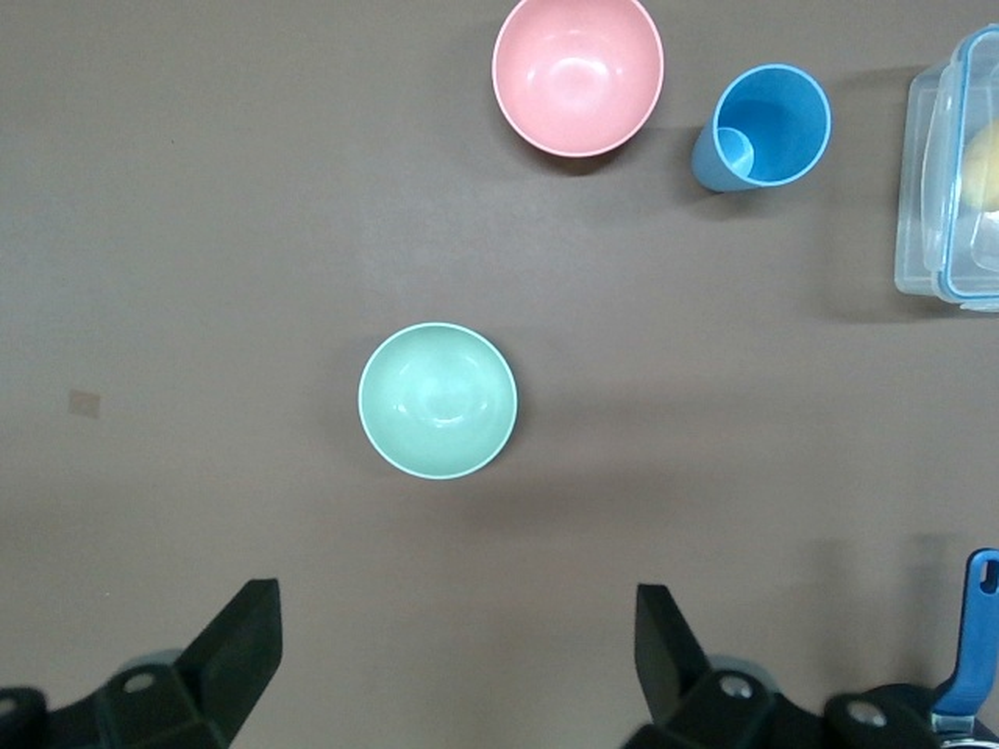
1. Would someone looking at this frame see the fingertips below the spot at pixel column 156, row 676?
no
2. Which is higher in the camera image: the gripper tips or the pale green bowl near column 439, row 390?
the pale green bowl near column 439, row 390
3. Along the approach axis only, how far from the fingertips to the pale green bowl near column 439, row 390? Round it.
approx. 39 cm
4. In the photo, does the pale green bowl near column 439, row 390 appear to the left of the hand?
yes
